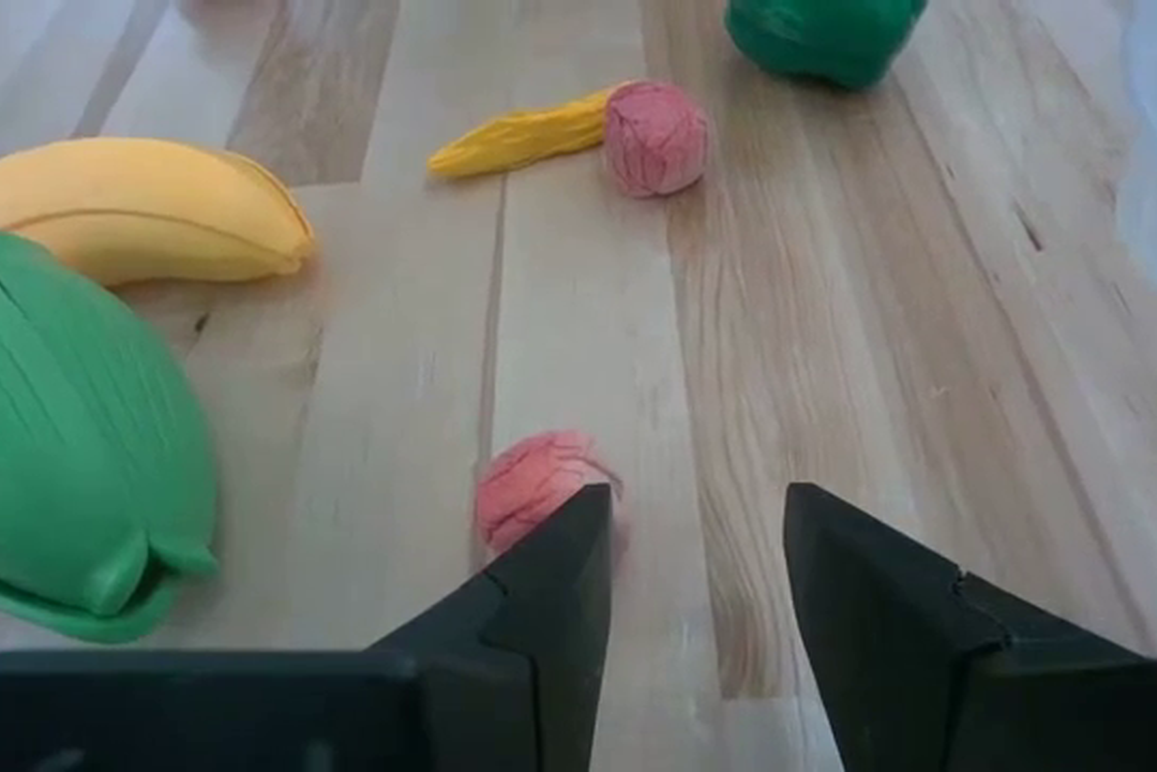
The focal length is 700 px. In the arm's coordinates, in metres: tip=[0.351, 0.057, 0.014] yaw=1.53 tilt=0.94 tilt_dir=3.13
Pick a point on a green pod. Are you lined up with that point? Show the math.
Green pod: at (834, 41)
Spot straight below the gripper: (696, 576)
Gap right in the picture ≈ 0.044 m
Gap up in the picture ≈ 0.144 m
Picture right, in the arm's axes = (cos(yaw), sin(yaw)) = (cos(1.53), sin(1.53)) = (0.041, 0.999)
Picture up, in the arm's axes = (-sin(yaw), cos(yaw)) = (-0.999, 0.041)
Move = gap right · picture right + gap up · picture up = 0.044 · (0.041, 0.999) + 0.144 · (-0.999, 0.041) = (-0.142, 0.050) m
New position = tip + move = (0.351, 0.057) + (-0.142, 0.050) = (0.209, 0.107) m
Length of the move = √((-0.142)² + 0.050²) = 0.151 m
Lined up (within 0.02 m)? 0.151 ≥ 0.02, so no
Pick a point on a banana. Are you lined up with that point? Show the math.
Banana: at (144, 211)
Spot straight below the gripper: (696, 576)
Gap right in the picture ≈ -0.126 m
Gap up in the picture ≈ 0.079 m
Picture right, in the arm's axes = (cos(yaw), sin(yaw)) = (cos(1.53), sin(1.53)) = (0.041, 0.999)
Picture up, in the arm's axes = (-sin(yaw), cos(yaw)) = (-0.999, 0.041)
Move = gap right · picture right + gap up · picture up = -0.126 · (0.041, 0.999) + 0.079 · (-0.999, 0.041) = (-0.084, -0.123) m
New position = tip + move = (0.351, 0.057) + (-0.084, -0.123) = (0.267, -0.066) m
Length of the move = √((-0.084)² + (-0.123)²) = 0.149 m
Lined up (within 0.02 m)? 0.149 ≥ 0.02, so no
